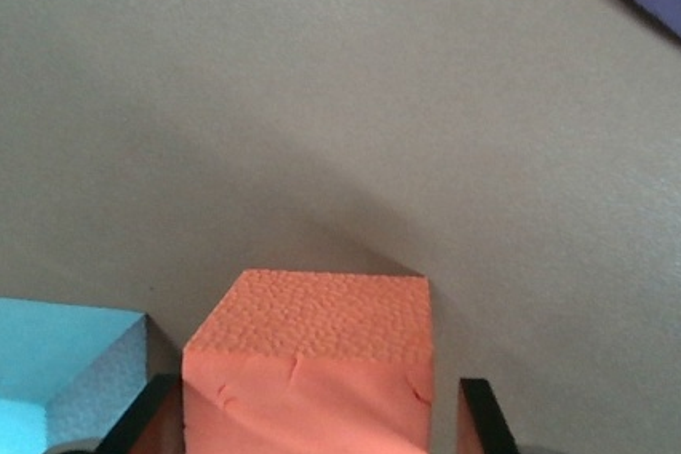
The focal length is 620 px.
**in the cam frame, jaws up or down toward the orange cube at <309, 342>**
Shift up, then it points at the orange cube at <309, 342>.

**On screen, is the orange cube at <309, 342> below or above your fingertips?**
The orange cube at <309, 342> appears above the fingertips in the image.

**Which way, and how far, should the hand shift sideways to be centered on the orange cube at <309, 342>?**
It comes to 2 mm left.

